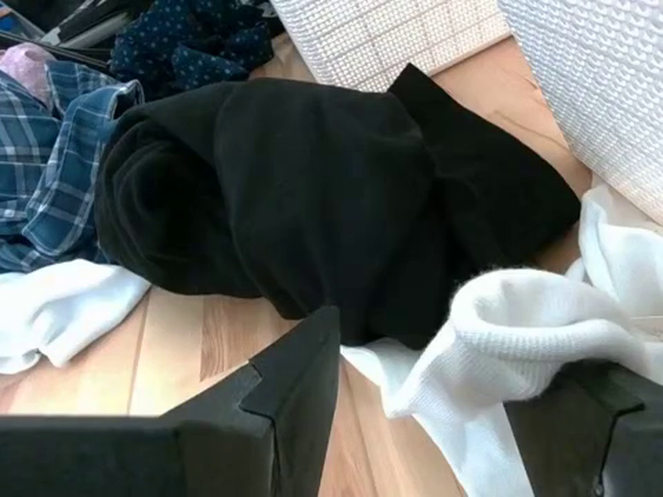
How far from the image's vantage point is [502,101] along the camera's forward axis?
0.311 meters

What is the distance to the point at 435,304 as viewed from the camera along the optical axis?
0.608ft

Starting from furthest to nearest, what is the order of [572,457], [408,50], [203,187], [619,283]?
[408,50] > [203,187] > [619,283] > [572,457]

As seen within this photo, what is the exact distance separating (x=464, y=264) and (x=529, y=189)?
8.4cm

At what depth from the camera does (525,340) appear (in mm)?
64

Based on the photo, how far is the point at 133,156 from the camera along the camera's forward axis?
0.258 meters

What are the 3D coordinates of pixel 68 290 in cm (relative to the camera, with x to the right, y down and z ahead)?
(-16.7, 2.7, 29.8)

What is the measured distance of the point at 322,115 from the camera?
0.192 metres

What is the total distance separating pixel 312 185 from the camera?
0.188 m

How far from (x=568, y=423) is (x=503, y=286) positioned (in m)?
0.023

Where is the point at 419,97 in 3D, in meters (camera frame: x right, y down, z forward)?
(0.068, -0.116, 0.336)

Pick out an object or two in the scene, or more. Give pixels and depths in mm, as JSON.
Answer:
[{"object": "white sock", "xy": [586, 325], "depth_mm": 65}]

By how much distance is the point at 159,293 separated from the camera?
0.316 meters

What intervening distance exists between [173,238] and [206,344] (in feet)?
0.211

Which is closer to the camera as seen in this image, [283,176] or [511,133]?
[283,176]

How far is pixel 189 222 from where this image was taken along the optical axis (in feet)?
0.865

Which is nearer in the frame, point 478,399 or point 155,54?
point 478,399

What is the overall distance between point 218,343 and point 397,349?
11.1 cm
